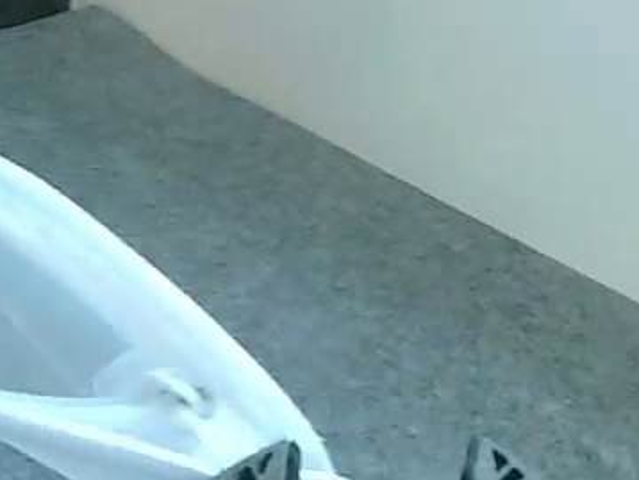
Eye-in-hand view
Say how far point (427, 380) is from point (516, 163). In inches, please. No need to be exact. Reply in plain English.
The 3D distance between point (427, 380) and point (516, 163) comes to 7in.
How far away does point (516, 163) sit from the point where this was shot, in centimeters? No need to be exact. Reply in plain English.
The depth of point (516, 163) is 50cm.
